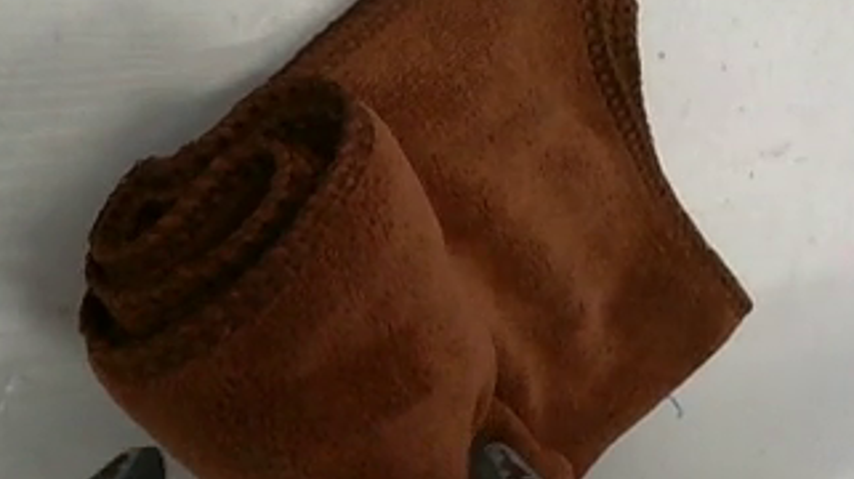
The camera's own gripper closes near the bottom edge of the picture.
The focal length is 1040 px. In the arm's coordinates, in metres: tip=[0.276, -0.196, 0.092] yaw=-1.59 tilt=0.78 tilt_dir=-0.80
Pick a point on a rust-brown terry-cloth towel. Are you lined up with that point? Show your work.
Rust-brown terry-cloth towel: at (427, 248)
Spot straight below the gripper: (184, 359)
Gap right in the picture ≈ 0.053 m
Gap up in the picture ≈ 0.012 m
Picture right, in the arm's axes = (cos(yaw), sin(yaw)) = (cos(-1.59), sin(-1.59)) = (-0.019, -1.000)
Picture up, in the arm's axes = (-sin(yaw), cos(yaw)) = (1.000, -0.019)
Move = gap right · picture right + gap up · picture up = 0.053 · (-0.019, -1.000) + 0.012 · (1.000, -0.019) = (0.011, -0.053) m
Goal = tip + move = (0.276, -0.196) + (0.011, -0.053) = (0.287, -0.249) m
Length of the move = √(0.011² + (-0.053)²) = 0.054 m
Lined up (within 0.02 m)? 0.054 ≥ 0.02, so no
